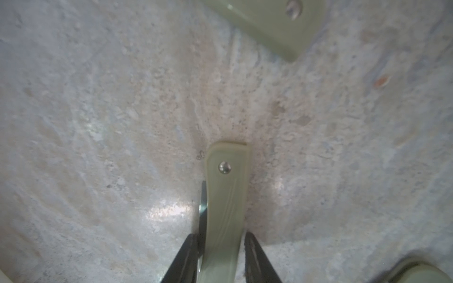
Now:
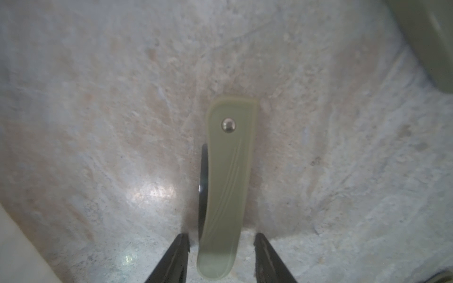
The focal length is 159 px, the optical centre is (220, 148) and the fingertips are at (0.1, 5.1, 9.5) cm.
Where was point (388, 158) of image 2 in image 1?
[273, 139]
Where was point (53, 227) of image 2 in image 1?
[9, 248]
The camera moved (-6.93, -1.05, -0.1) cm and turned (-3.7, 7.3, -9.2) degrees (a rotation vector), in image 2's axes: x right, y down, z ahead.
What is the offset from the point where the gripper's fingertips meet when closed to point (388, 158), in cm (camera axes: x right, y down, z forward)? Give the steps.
Match in image 1: (273, 139)
Lens distortion: small
Without the rotation = (273, 139) rotated by (3.7, -7.3, 9.2) degrees = (253, 136)
Disparity in x = 253 - 388 = -135 px
Pixels from centre = 253 - 220 = 33 px
Depth = (focal length × move right - pixels from centre × move ahead) / disparity = (159 × (-6.93) - 33 × (-0.1)) / (-135) = (-1101.87 - (-3.3)) / (-135) = -1098.57 / (-135) = 8.1 cm
Right of the camera = (x - centre x) × depth / focal length = (388 - 220) × 8.1 / 159 = 8.6 cm
Down from the camera = (y - centre y) × depth / focal length = (158 - 148) × 8.1 / 159 = 0.5 cm
Offset = (right, down, depth) - fingertips = (8.6, 0.5, 8.1) - (0.1, 5.1, 9.5) = (8.5, -4.6, -1.4) cm
If I closed now, would that point be between the fingertips? no
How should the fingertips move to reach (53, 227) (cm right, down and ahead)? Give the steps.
Match in image 1: (9, 248)
Lens distortion: small
Without the rotation = (9, 248) rotated by (3.7, -7.3, 9.2) degrees = (-65, 212)
Disparity in x = -65 - 53 = -118 px
Pixels from centre = -65 - 220 = -285 px
Depth = (focal length × move right - pixels from centre × move ahead) / disparity = (159 × (-6.93) - (-285) × (-0.1)) / (-118) = (-1101.87 - 28.5) / (-118) = -1130.37 / (-118) = 9.6 cm
Right of the camera ≈ -10.1 cm
Down from the camera ≈ 4.4 cm
Offset = (right, down, depth) - fingertips = (-10.1, 4.4, 9.6) - (0.1, 5.1, 9.5) = (-10.2, -0.7, 0.1) cm
If I closed now, would that point be between the fingertips? no
